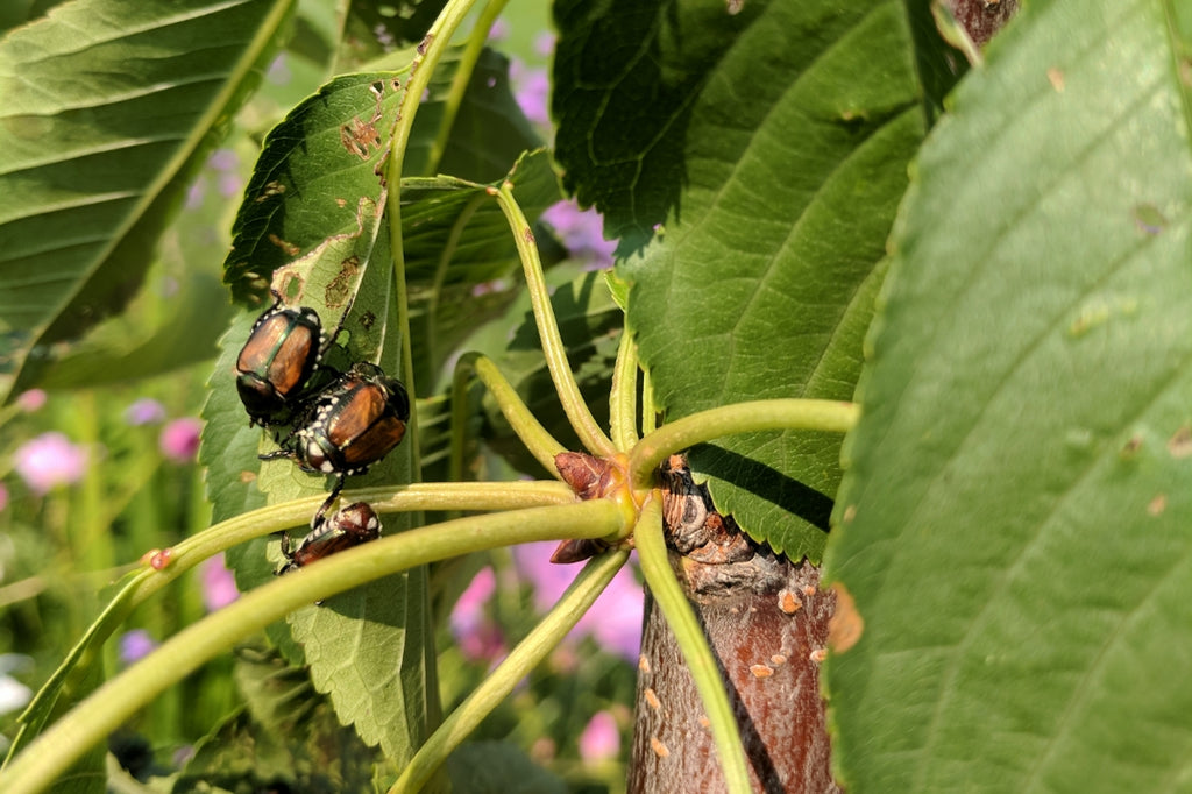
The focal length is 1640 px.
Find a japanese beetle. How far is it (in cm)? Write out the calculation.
Location: (348, 426)
Endpoints: (302, 467), (398, 381)
Apparent size = √((398 − 302)² + (467 − 381)²) = 129 px
True size ≈ 1.0 cm
Depth = focal length × true size ÷ apparent size = 1640 × 1.0 ÷ 129 = 12.7 cm
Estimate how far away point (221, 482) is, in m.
0.141
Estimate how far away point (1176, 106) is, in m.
0.095
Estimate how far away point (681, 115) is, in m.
0.112
